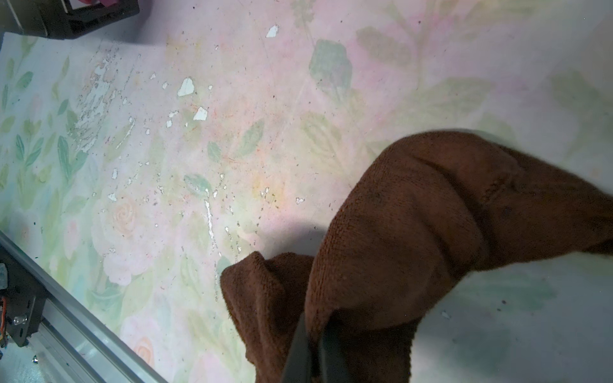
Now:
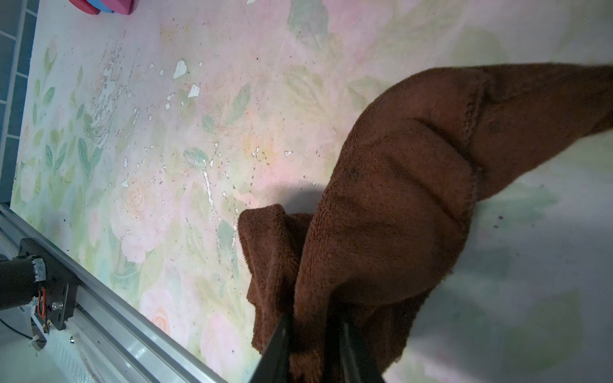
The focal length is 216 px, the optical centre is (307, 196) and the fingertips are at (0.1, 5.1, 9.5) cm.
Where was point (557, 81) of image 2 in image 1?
[574, 195]
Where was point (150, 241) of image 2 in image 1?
[138, 264]
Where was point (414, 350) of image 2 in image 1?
out of view
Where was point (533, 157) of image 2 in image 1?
[530, 253]
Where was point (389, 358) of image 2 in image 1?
out of view
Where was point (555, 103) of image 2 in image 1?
[564, 213]
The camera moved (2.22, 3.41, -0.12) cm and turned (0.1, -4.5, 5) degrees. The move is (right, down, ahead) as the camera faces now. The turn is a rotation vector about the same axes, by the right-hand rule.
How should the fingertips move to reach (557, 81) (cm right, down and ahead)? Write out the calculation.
Same point in image 1: (574, 195)
Lens distortion: small
With the camera's turn undone = (574, 195) rotated by (-0.1, 4.5, -5) degrees = (620, 169)
Parallax in y = 169 - 81 = 88 px
Pixels from centre = 169 - 196 = -27 px
Depth = (focal length × move down - pixels from centre × move ahead) / parallax = (216 × 3.41 - (-27) × (-0.12)) / 88 = (736.56 - 3.24) / 88 = 733.32 / 88 = 8.3 cm
Right of the camera ≈ 9.7 cm
Down from the camera ≈ -4.2 cm
Offset = (right, down, depth) - fingertips = (9.7, -4.2, 8.3) - (0.1, 5.1, 9.5) = (9.6, -9.3, -1.2) cm
Between the fingers? no
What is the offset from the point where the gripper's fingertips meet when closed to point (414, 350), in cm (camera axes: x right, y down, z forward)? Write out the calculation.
Same point in image 1: out of view, so can't triangulate
Depth by eye ≈ 12.2 cm
Right of the camera ≈ 6.1 cm
Down from the camera ≈ 8.1 cm
Offset = (right, down, depth) - fingertips = (6.1, 8.1, 12.2) - (0.1, 5.1, 9.5) = (6.0, 3.0, 2.7) cm
Between the fingers? no
